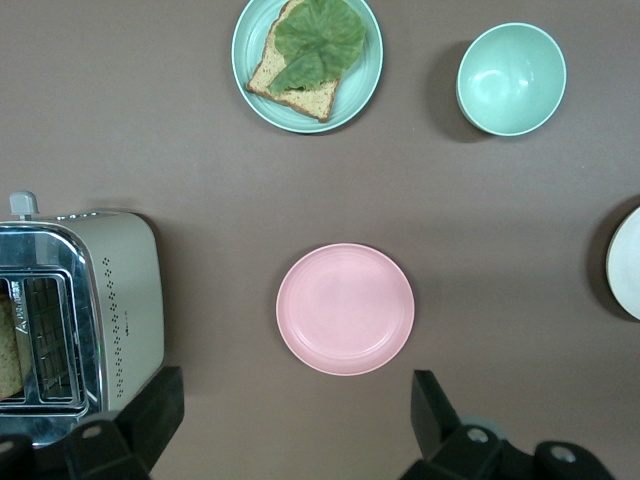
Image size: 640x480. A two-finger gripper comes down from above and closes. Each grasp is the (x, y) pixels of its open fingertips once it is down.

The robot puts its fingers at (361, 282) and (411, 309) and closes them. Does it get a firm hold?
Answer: No

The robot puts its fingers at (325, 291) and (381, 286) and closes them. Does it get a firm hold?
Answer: No

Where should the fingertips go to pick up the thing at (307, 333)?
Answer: [[358, 304], [416, 307]]

